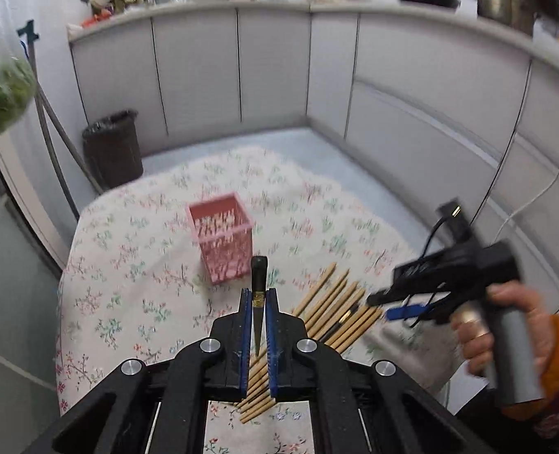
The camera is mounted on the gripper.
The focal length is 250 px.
between the black chopstick located at x=259, y=278 and the wooden chopsticks located at x=334, y=307 which is further from camera
Reply in plain English. Farther: the wooden chopsticks
between the pink perforated basket located at x=221, y=246 and the surface at x=230, y=341 which is further from camera
Reply in plain English. Farther: the pink perforated basket located at x=221, y=246
between the surface at x=355, y=377 and the dark bin located at x=113, y=151 which is further from camera
Reply in plain English. Farther: the dark bin located at x=113, y=151
